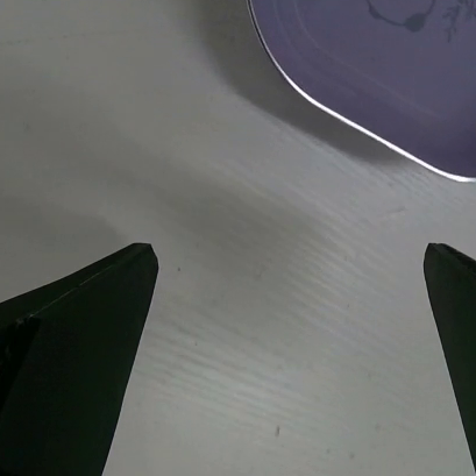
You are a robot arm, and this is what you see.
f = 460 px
Question: is the gripper right of the plate at pixel 454,36
Answer: no

